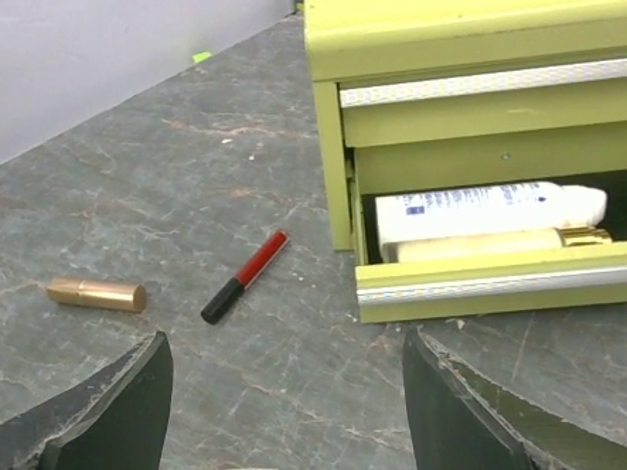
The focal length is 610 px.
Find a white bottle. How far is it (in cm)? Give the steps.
Position in the image: (473, 211)
Endpoints: (377, 230), (606, 205)
Size in pixels = √((606 − 377)² + (230 − 205)²) = 230 px
True size ≈ 15.6 cm
Depth = focal length × true size ÷ size in pixels = 610 × 15.6 ÷ 230 = 41.4 cm
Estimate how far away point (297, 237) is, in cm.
50.8
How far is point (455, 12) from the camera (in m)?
0.36
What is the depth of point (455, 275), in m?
0.36
